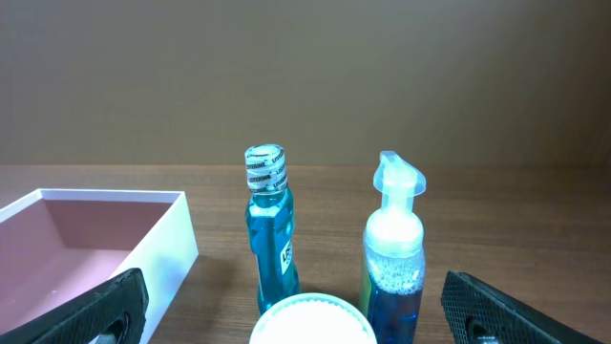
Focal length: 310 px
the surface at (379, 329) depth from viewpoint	10 inches
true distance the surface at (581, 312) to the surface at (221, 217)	17 inches
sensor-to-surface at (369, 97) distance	22 inches
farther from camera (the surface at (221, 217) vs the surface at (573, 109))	the surface at (573, 109)
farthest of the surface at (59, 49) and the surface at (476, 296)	the surface at (59, 49)
